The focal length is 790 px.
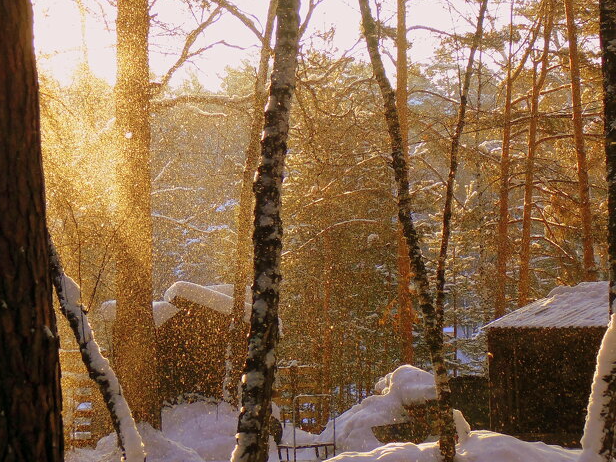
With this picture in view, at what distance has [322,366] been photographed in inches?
952

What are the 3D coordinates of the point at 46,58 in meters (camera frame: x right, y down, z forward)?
(-3.82, -2.52, 11.27)

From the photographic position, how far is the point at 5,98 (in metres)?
3.97

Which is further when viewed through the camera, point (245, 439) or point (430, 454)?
point (430, 454)

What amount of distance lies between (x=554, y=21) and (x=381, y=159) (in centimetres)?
645

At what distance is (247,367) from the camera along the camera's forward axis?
4495 mm

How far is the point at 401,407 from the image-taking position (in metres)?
17.2

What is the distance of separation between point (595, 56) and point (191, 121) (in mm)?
15951

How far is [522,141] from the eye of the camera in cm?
2737

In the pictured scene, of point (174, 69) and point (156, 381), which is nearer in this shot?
point (156, 381)

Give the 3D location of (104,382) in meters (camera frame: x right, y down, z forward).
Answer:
(-1.92, 1.43, 7.27)

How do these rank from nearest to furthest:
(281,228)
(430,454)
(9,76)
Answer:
(9,76), (281,228), (430,454)

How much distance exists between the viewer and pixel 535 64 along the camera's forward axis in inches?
896

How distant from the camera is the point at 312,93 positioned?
49.4 feet

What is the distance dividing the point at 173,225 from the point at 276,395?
14.5 meters

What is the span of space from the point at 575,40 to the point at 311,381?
10.9 metres

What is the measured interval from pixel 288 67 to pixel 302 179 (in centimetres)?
2096

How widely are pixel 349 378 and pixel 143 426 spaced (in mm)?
16857

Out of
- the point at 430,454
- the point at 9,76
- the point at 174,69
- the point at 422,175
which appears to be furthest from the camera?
the point at 422,175

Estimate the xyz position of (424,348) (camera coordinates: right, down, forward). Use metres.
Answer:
(4.30, 4.38, 29.56)

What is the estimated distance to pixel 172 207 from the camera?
3614 cm

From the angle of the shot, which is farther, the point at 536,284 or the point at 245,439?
the point at 536,284

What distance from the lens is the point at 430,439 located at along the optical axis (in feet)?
58.3
